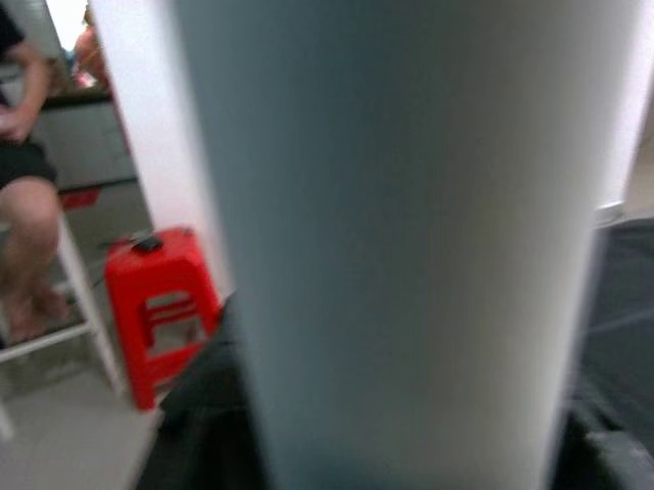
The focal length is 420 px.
Looking through the camera, pixel (502, 364) is about 5.5 cm away.
Pixel (266, 29) appears at a camera distance of 4.3 cm.
The scene depth at pixel (418, 221) is 4.7 cm.
Pixel (241, 185) lies at roughly 5.0 cm from the camera.
The distance from pixel (502, 364) to pixel (578, 425) is 2.2 cm.
